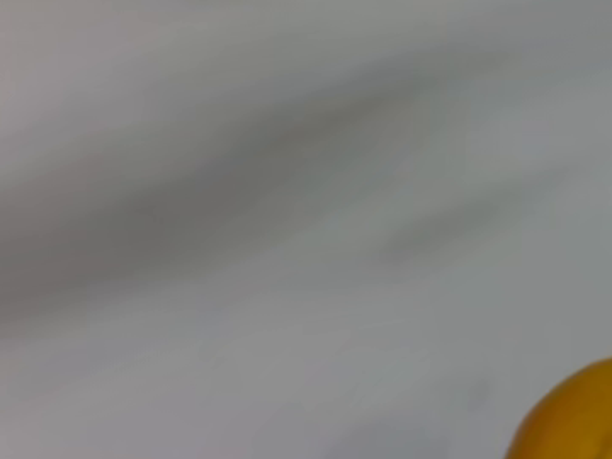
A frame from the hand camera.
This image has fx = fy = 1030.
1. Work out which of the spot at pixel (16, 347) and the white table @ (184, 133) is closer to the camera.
the spot at pixel (16, 347)
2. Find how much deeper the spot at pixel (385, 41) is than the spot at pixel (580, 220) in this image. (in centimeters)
7.3 cm
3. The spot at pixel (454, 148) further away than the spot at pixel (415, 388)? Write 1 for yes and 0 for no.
1
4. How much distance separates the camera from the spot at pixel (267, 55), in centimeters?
45.9 cm
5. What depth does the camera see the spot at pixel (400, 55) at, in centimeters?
46.4 cm
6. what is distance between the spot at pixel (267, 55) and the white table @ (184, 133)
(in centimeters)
6.4 cm
